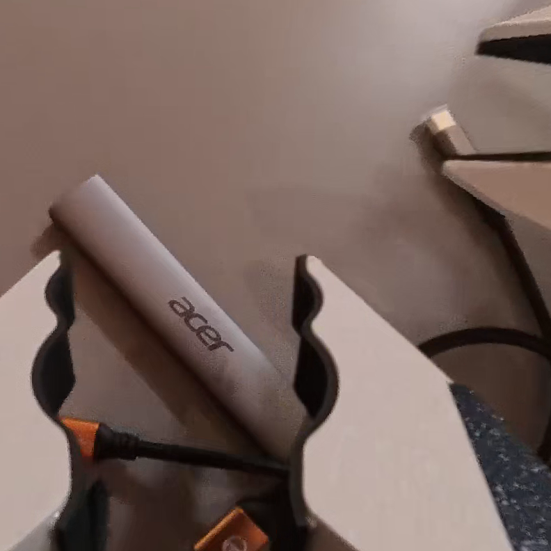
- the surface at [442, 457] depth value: 8 centimeters
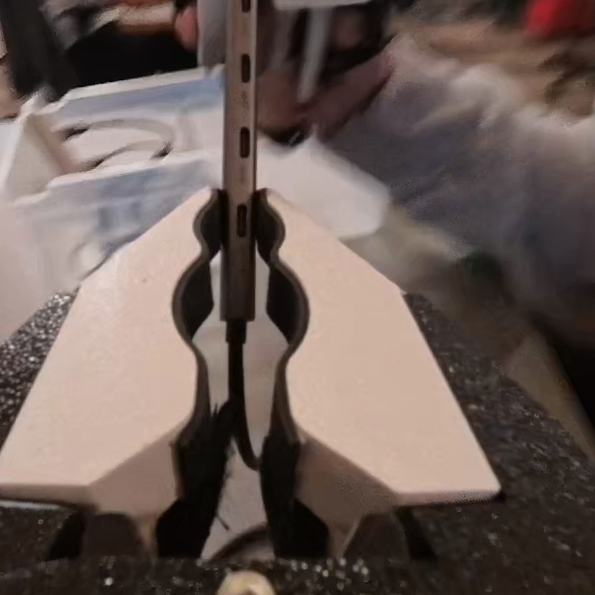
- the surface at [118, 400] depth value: 7 centimeters
